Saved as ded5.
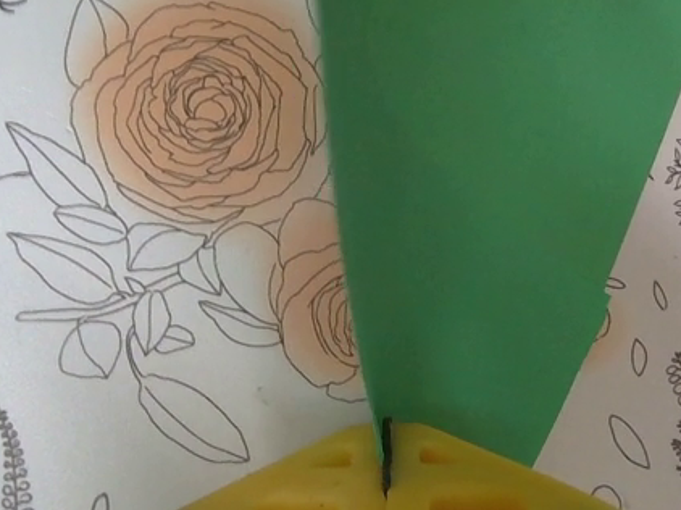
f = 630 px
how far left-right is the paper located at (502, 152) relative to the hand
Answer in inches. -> Approximately 0.8 inches to the right.
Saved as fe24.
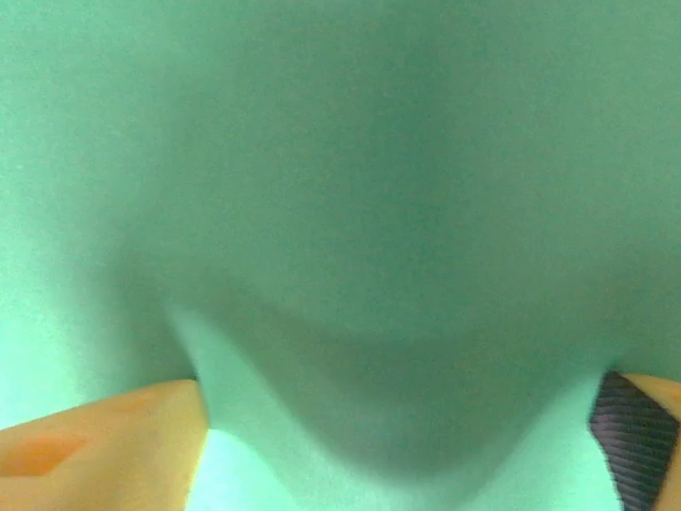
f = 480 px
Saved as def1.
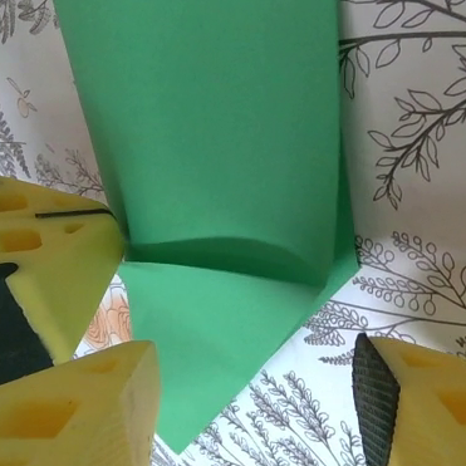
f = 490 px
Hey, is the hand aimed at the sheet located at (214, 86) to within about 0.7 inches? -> no
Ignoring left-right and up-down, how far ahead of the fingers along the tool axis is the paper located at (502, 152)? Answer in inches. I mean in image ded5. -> Roughly 1.4 inches.
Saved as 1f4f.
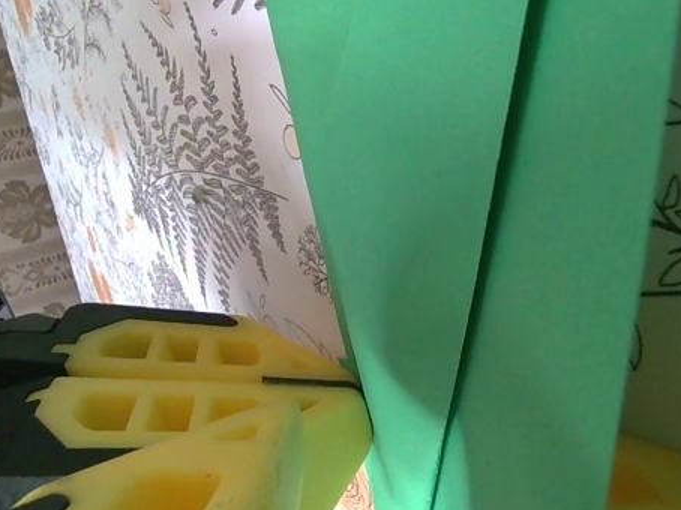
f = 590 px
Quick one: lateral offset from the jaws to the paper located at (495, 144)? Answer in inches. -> Close to 0.5 inches to the right.
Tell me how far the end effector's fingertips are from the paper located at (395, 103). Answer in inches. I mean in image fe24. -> Distance is 2.2 inches.
